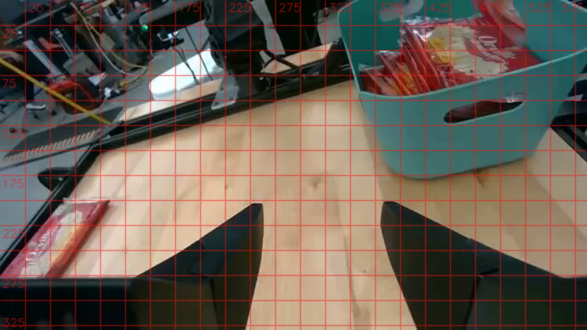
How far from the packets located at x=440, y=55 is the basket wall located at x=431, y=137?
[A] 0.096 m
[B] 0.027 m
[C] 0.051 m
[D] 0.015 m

A

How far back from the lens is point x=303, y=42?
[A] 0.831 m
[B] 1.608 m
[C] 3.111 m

A

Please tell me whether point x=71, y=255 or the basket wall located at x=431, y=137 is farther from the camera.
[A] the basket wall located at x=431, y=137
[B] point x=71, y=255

B

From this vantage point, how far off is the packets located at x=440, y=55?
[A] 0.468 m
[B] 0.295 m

B

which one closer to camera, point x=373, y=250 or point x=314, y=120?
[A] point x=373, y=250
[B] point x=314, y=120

A

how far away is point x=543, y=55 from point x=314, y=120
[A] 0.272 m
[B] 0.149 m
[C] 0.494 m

A

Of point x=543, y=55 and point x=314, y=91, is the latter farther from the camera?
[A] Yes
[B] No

A

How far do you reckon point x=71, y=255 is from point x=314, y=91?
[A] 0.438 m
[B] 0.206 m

A

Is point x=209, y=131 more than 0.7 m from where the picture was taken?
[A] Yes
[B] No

B

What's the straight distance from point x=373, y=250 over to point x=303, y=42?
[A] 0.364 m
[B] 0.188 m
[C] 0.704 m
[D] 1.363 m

C

